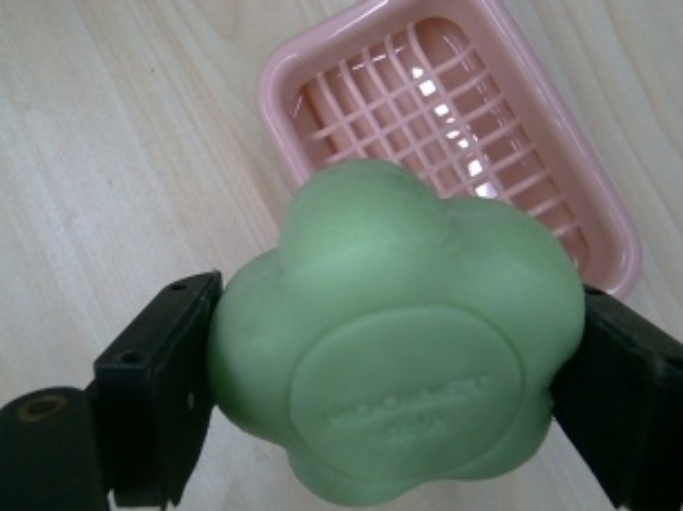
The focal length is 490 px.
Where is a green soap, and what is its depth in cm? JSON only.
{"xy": [398, 326], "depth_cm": 6.9}
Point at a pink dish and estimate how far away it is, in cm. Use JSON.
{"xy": [411, 85], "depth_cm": 16.4}
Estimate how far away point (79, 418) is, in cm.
6.2
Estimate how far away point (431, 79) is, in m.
0.163
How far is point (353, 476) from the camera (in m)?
0.078
